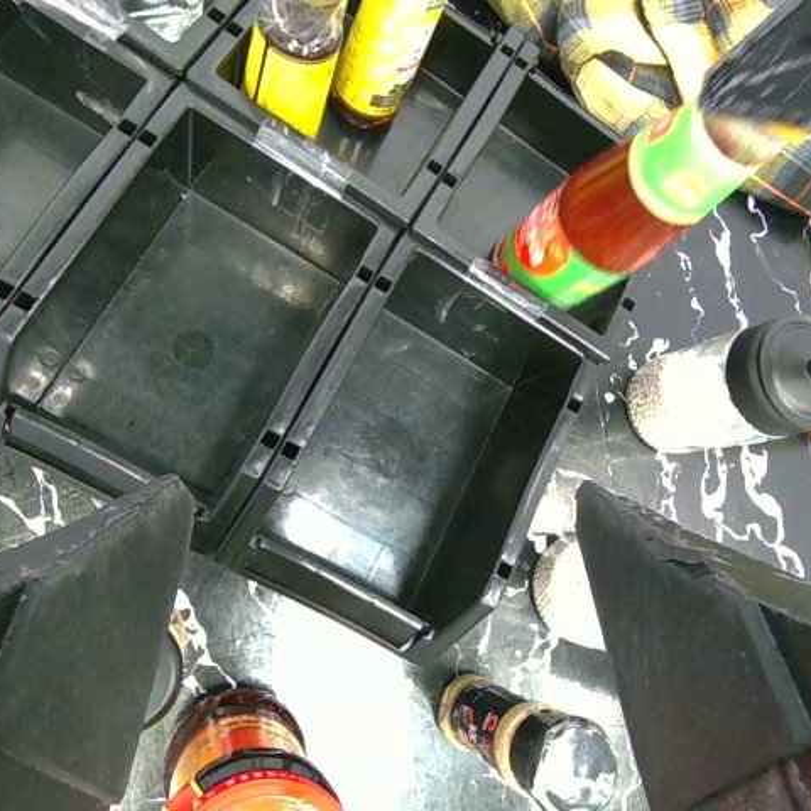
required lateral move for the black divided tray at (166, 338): left
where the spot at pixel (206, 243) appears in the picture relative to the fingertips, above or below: above
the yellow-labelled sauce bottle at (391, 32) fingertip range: 27.6 cm
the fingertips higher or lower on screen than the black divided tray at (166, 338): lower
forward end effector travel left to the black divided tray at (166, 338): 17.2 cm
